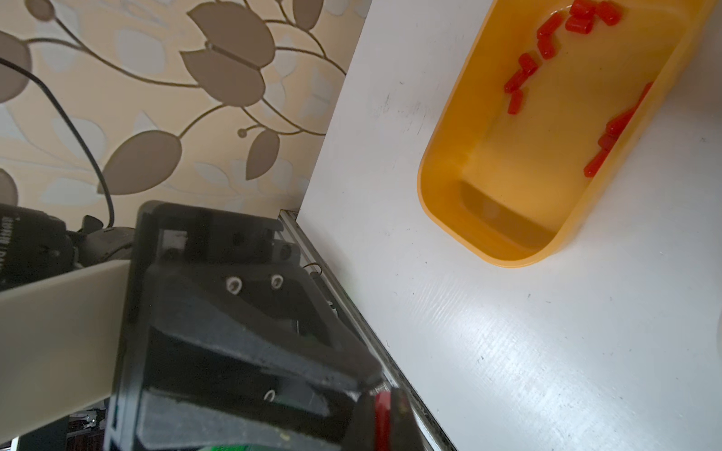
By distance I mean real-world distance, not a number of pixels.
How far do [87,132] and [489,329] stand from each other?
643 millimetres

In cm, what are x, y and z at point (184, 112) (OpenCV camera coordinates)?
(-30.8, -18.3, 55.9)

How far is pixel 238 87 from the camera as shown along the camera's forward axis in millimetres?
584

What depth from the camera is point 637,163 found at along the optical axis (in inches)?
9.39

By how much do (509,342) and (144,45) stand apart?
2.086ft

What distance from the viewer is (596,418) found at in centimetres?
23.8

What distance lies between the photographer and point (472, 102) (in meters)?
0.324

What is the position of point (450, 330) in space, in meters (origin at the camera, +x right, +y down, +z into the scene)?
(0.108, 0.117, 0.353)

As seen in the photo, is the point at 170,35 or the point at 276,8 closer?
the point at 170,35

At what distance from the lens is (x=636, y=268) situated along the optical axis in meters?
0.230

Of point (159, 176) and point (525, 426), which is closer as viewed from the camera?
point (525, 426)

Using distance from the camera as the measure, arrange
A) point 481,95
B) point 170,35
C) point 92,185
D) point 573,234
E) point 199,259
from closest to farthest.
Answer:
point 199,259
point 573,234
point 481,95
point 170,35
point 92,185

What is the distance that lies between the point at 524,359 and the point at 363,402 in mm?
269

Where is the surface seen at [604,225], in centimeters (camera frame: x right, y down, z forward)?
(21.0, 0.0, 25.0)

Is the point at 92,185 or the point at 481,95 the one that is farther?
the point at 92,185

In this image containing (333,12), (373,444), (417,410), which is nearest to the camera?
(373,444)

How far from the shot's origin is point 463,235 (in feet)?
0.951

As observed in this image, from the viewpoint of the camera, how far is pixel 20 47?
0.436m

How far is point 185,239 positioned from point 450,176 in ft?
0.958

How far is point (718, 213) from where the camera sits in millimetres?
200

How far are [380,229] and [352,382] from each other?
0.379 m

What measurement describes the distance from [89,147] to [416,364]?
595 millimetres

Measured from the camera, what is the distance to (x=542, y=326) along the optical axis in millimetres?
278
